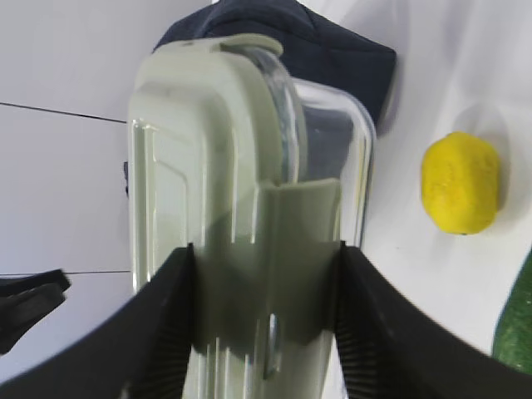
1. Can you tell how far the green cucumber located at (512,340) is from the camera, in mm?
225mm
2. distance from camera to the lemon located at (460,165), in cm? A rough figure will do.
26cm
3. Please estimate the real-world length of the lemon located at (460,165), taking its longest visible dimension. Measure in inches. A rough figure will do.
3in
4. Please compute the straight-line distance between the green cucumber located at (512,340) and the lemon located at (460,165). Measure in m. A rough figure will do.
0.11m
